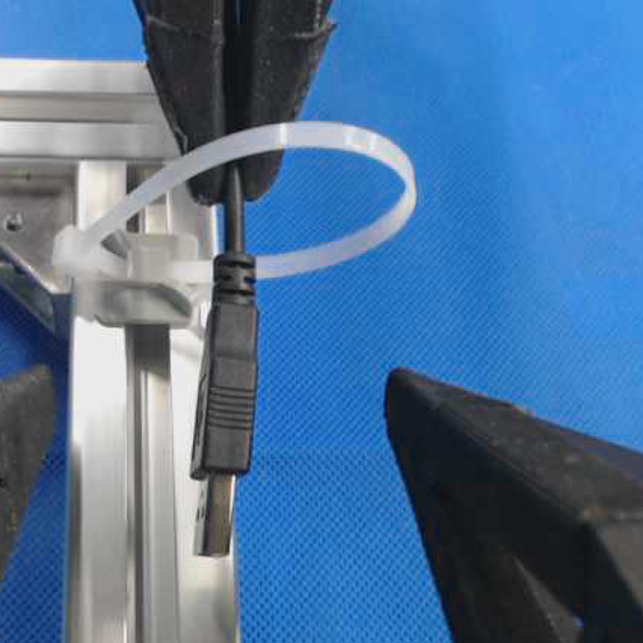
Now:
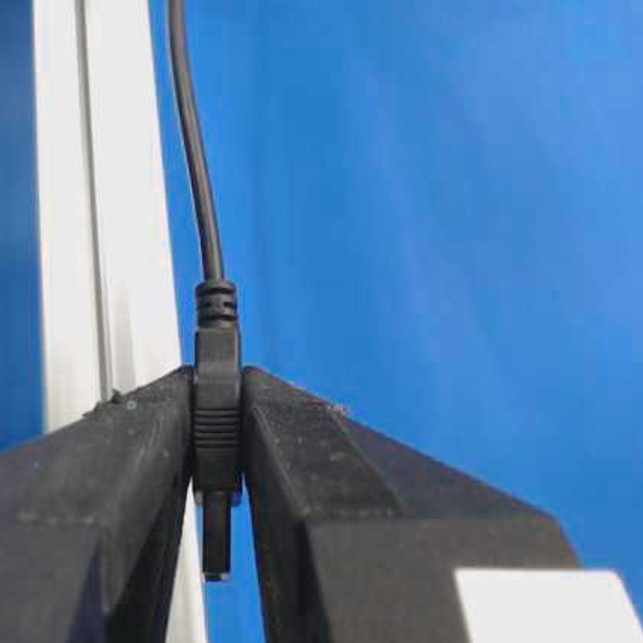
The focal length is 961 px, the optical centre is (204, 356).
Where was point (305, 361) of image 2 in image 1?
out of view
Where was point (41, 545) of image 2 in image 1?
on the gripper
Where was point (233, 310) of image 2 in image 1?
moved
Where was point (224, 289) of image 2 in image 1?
moved
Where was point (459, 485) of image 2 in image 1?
on the gripper
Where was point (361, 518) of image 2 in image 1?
on the gripper
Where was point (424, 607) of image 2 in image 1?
on the gripper
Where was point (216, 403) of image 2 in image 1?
moved
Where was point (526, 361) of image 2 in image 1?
out of view
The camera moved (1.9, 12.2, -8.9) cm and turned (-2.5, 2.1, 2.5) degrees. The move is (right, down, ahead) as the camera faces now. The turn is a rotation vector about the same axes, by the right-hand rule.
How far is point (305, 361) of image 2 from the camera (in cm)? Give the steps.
In image 1: out of view, so can't triangulate
Estimated depth ≈ 24.2 cm
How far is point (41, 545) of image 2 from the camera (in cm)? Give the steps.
In image 1: it moves with the camera, so can't triangulate
Estimated depth ≈ 7.1 cm
